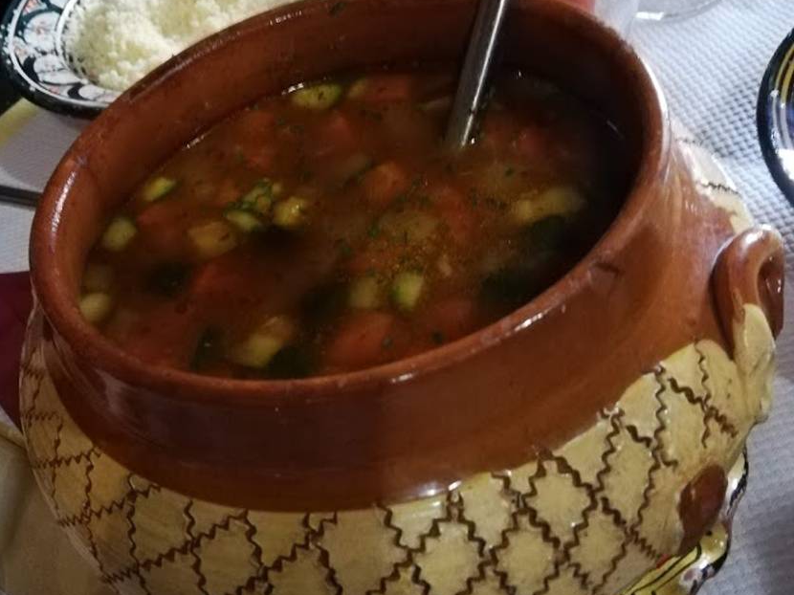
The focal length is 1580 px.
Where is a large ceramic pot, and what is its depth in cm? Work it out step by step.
Pixel: (418, 438)
Opposite edges: (36, 474), (779, 297)
Size in pixels = √((779 − 36)² + (474 − 297)²) = 764 px
Physical size ≈ 25.7 cm
Depth = focal length × physical size ÷ size in pixels = 1580 × 25.7 ÷ 764 = 53.1 cm
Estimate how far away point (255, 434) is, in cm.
51.4
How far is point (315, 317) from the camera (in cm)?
58.3
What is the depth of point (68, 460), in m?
0.573
